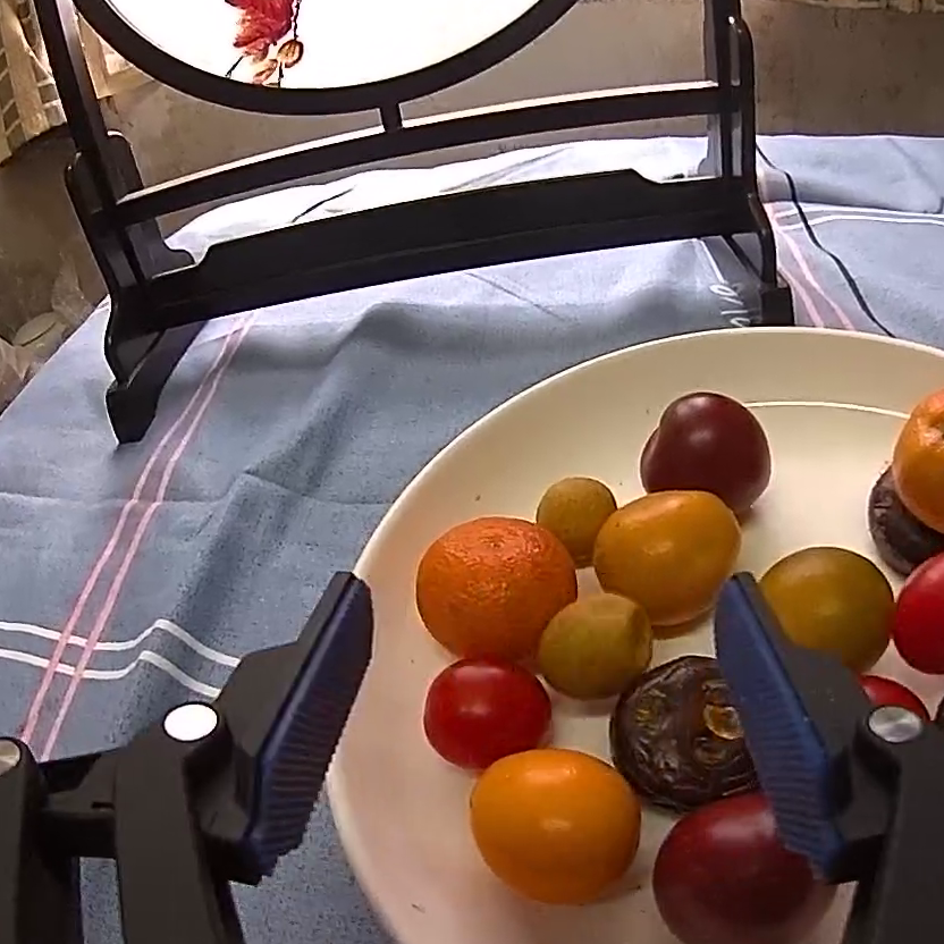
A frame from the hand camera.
Question: Can you estimate how wide the yellow-green fruit @ (598, 642) actually is? (in mm) Number only.
Answer: 28

Question: How far away from the viewer does the yellow-green fruit @ (598, 642) sit? (in mm) Number only.
Answer: 165

